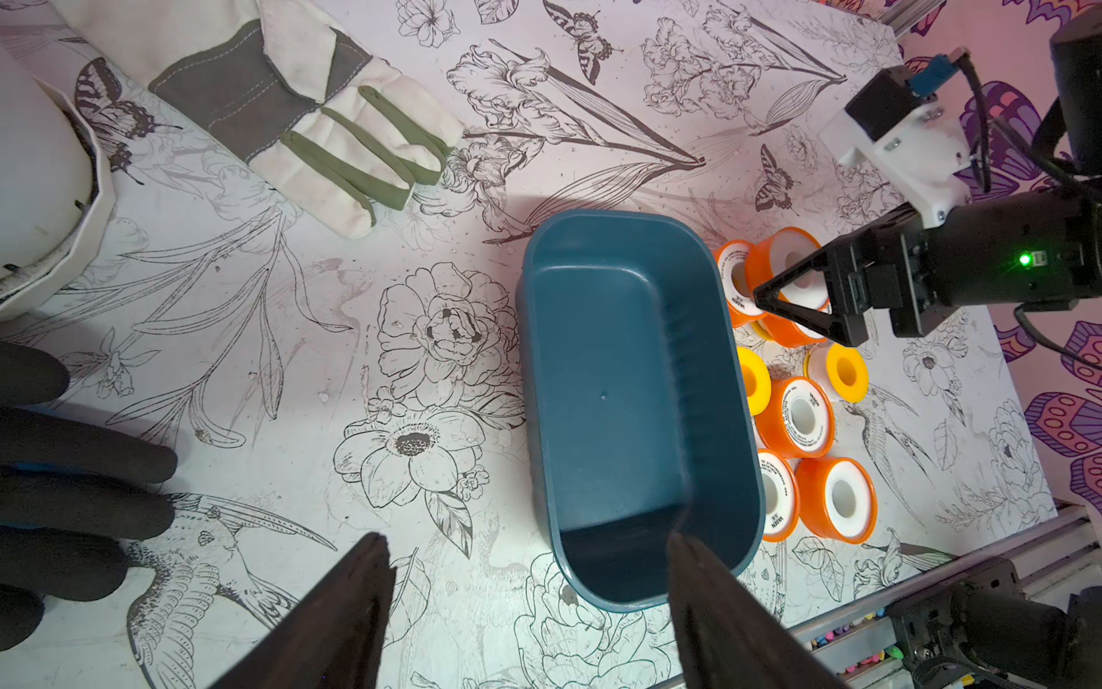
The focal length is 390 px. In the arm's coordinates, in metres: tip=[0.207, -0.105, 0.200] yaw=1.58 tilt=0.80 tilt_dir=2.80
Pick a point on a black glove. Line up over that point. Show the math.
Black glove: at (74, 469)
Where the gripper would land: (443, 490)
Gap right in the image ≈ -0.194 m
Gap up in the image ≈ 0.016 m
Image right, in the arm's axes = (cos(yaw), sin(yaw)) = (cos(1.58), sin(1.58)) = (-0.009, 1.000)
Image up, in the arm's axes = (-sin(yaw), cos(yaw)) = (-1.000, -0.009)
Move = gap right * image right + gap up * image up = -0.194 * (-0.009, 1.000) + 0.016 * (-1.000, -0.009) = (-0.014, -0.194) m
Target = tip + move = (0.207, -0.105) + (-0.014, -0.194) = (0.193, -0.299) m
Length of the move = sqrt((-0.014)^2 + (-0.194)^2) = 0.195 m
Lined up to begin with (within 0.02 m)? 0.195 >= 0.02, so no
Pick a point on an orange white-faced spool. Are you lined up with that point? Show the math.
Orange white-faced spool: at (778, 479)
Where the gripper would land: (443, 490)
Gap right in the image ≈ 0.286 m
Gap up in the image ≈ -0.001 m
Image right, in the arm's axes = (cos(yaw), sin(yaw)) = (cos(1.58), sin(1.58)) = (-0.009, 1.000)
Image up, in the arm's axes = (-sin(yaw), cos(yaw)) = (-1.000, -0.009)
Move = gap right * image right + gap up * image up = 0.286 * (-0.009, 1.000) + (-0.001) * (-1.000, -0.009) = (-0.002, 0.286) m
Target = tip + move = (0.207, -0.105) + (-0.002, 0.286) = (0.205, 0.181) m
Length of the move = sqrt((-0.002)^2 + 0.286^2) = 0.286 m
Lined up (within 0.02 m)? 0.286 >= 0.02, so no
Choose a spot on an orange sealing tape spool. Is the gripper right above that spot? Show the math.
Orange sealing tape spool: at (835, 484)
Where the gripper would land: (443, 490)
Gap right in the image ≈ 0.366 m
Gap up in the image ≈ -0.007 m
Image right, in the arm's axes = (cos(yaw), sin(yaw)) = (cos(1.58), sin(1.58)) = (-0.009, 1.000)
Image up, in the arm's axes = (-sin(yaw), cos(yaw)) = (-1.000, -0.009)
Move = gap right * image right + gap up * image up = 0.366 * (-0.009, 1.000) + (-0.007) * (-1.000, -0.009) = (0.004, 0.366) m
Target = tip + move = (0.207, -0.105) + (0.004, 0.366) = (0.211, 0.261) m
Length of the move = sqrt(0.004^2 + 0.366^2) = 0.366 m
Lined up (within 0.02 m)? 0.366 >= 0.02, so no
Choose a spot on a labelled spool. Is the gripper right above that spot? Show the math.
Labelled spool: at (835, 367)
Where the gripper would land: (443, 490)
Gap right in the image ≈ 0.379 m
Gap up in the image ≈ 0.098 m
Image right, in the arm's axes = (cos(yaw), sin(yaw)) = (cos(1.58), sin(1.58)) = (-0.009, 1.000)
Image up, in the arm's axes = (-sin(yaw), cos(yaw)) = (-1.000, -0.009)
Move = gap right * image right + gap up * image up = 0.379 * (-0.009, 1.000) + 0.098 * (-1.000, -0.009) = (-0.101, 0.378) m
Target = tip + move = (0.207, -0.105) + (-0.101, 0.378) = (0.106, 0.273) m
Length of the move = sqrt((-0.101)^2 + 0.378^2) = 0.391 m
Lined up (within 0.02 m)? 0.391 >= 0.02, so no
